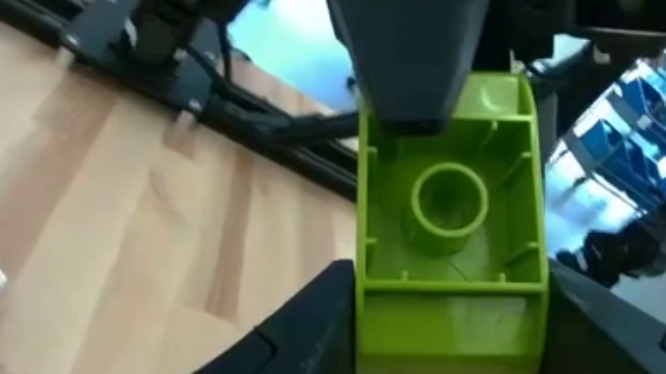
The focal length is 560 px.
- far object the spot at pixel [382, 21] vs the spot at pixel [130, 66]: the spot at pixel [130, 66]
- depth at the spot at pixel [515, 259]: 9.6 cm
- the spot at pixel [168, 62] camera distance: 52.2 cm
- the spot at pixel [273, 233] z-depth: 49.2 cm
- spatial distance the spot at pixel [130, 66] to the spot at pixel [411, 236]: 46.4 cm
